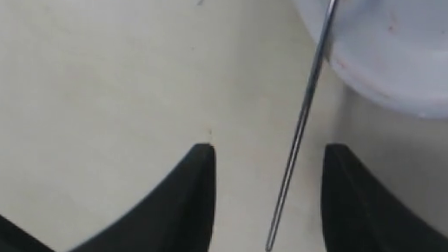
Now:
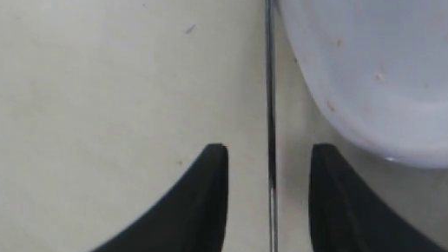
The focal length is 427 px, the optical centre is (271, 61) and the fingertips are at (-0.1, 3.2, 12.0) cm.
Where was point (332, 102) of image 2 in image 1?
[342, 60]
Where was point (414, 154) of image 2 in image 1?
[431, 104]
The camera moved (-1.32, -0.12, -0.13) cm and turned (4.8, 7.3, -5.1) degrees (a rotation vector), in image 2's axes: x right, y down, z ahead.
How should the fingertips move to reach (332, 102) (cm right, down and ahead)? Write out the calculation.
Same point in image 1: (342, 60)
Lens distortion: small
Without the rotation = (342, 60) rotated by (-4.8, -7.3, 5.1) degrees = (285, 99)
Disparity in x = 285 - 332 = -47 px
Pixels from centre = 285 - 271 = 14 px
Depth = (focal length · move right - pixels from centre · move ahead) / disparity = (427 · (-1.32) - 14 · (-0.13)) / (-47) = (-563.64 - (-1.82)) / (-47) = -561.82 / (-47) = 12.0 cm
Right of the camera = (x - centre x) · depth / focal length = (332 - 271) · 12.0 / 427 = 1.7 cm
Down from the camera = (y - centre y) · depth / focal length = (102 - 61) · 12.0 / 427 = 1.2 cm
Offset = (right, down, depth) - fingertips = (1.7, 1.2, 12.0) - (-0.1, 3.2, 12.0) = (1.8, -2.0, 0.0) cm
Between the fingers? no
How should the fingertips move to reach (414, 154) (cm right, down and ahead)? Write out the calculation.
Same point in image 1: (431, 104)
Lens distortion: small
Without the rotation = (431, 104) rotated by (-4.8, -7.3, 5.1) degrees = (367, 150)
Disparity in x = 367 - 414 = -47 px
Pixels from centre = 367 - 271 = 96 px
Depth = (focal length · move right - pixels from centre · move ahead) / disparity = (427 · (-1.32) - 96 · (-0.13)) / (-47) = (-563.64 - (-12.48)) / (-47) = -551.16 / (-47) = 11.7 cm
Right of the camera = (x - centre x) · depth / focal length = (414 - 271) · 11.7 / 427 = 3.9 cm
Down from the camera = (y - centre y) · depth / focal length = (154 - 61) · 11.7 / 427 = 2.5 cm
Offset = (right, down, depth) - fingertips = (3.9, 2.5, 11.7) - (-0.1, 3.2, 12.0) = (4.0, -0.7, -0.3) cm
Between the fingers? maybe
